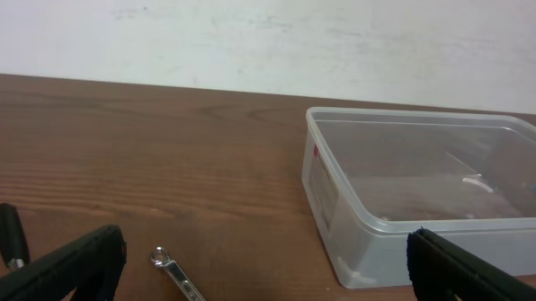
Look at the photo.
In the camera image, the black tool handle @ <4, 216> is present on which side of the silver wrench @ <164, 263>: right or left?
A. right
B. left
B. left
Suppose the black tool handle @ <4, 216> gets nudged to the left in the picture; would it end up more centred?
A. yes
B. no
B. no
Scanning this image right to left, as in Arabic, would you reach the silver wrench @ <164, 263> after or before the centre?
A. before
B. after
B. after
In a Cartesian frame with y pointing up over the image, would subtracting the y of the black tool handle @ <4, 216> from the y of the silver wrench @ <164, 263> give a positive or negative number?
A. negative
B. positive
A. negative
